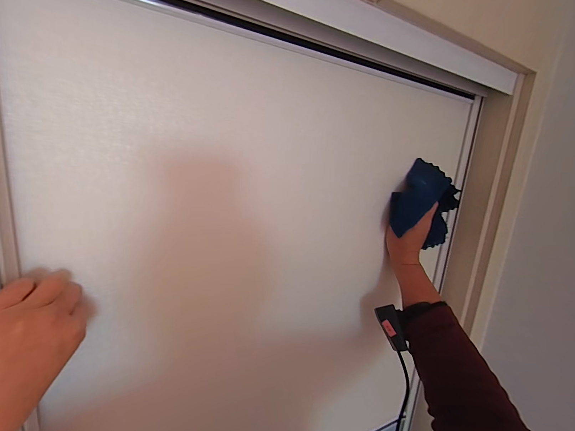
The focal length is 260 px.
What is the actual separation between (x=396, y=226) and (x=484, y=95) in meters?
0.308

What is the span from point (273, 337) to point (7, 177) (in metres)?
0.439

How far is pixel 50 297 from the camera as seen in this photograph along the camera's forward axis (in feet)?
0.778

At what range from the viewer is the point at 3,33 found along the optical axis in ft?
0.704

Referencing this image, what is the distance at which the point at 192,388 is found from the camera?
46.1 cm

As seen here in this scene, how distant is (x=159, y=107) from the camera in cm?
27.8

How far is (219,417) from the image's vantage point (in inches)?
18.67

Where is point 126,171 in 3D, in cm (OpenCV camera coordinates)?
(-17.0, -4.6, 27.9)

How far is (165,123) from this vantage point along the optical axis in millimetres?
283

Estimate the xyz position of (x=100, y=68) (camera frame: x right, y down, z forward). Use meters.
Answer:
(-0.176, -0.138, 0.249)

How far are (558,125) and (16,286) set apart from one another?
724 millimetres

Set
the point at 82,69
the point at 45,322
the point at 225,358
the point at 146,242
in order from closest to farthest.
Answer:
the point at 45,322
the point at 82,69
the point at 146,242
the point at 225,358

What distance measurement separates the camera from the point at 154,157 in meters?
0.287

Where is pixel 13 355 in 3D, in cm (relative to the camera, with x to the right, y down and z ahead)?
(-20.7, 10.6, 20.1)

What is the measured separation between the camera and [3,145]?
228 mm

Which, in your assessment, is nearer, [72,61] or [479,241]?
[72,61]

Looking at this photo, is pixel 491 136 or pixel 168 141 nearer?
pixel 168 141

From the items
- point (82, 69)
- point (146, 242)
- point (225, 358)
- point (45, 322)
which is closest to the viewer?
point (45, 322)

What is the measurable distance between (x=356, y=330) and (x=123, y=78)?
1.642 ft

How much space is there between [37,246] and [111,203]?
74 millimetres

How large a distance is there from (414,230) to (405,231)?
0.061 ft

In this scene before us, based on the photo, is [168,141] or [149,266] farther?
[149,266]

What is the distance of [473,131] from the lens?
0.507 m
